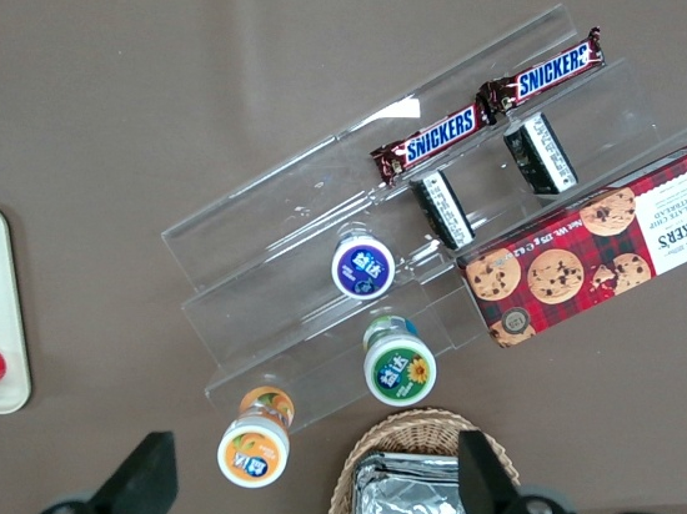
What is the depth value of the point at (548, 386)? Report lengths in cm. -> 60.3
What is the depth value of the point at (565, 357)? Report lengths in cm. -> 59.7
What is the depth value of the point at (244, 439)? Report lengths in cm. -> 38.8
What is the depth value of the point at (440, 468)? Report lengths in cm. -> 56.4
